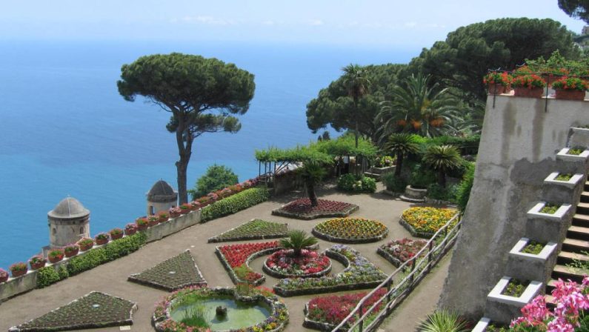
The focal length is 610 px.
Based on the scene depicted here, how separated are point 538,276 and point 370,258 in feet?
53.9

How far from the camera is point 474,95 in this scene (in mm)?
49969

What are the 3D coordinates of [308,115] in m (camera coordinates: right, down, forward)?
(1.32, -4.69, 57.31)

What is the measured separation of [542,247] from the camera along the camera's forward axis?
1112 centimetres

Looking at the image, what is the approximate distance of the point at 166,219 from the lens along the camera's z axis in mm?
30422

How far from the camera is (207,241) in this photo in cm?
2956

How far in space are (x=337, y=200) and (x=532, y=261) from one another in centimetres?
2504

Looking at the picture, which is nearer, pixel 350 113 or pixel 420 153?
pixel 420 153

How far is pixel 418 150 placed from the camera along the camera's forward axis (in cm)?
3716

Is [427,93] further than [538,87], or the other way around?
[427,93]

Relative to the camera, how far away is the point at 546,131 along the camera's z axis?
15.1m

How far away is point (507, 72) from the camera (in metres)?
16.6

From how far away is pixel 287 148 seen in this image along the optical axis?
3722 cm

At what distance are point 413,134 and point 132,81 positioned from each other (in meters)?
20.6

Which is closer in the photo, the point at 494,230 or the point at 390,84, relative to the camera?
the point at 494,230

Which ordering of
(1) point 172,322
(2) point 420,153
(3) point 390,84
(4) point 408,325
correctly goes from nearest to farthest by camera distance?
(4) point 408,325, (1) point 172,322, (2) point 420,153, (3) point 390,84

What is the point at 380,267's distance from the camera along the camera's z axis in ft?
84.9

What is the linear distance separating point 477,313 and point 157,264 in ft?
53.8

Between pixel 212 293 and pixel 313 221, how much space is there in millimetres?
10497

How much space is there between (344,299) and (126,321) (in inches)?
299

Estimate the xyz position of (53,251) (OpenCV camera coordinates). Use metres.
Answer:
(-9.92, 3.53, 25.16)

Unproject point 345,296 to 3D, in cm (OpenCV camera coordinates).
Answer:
(183, 469, 2191)

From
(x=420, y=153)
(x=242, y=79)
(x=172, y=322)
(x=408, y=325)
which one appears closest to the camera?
(x=408, y=325)
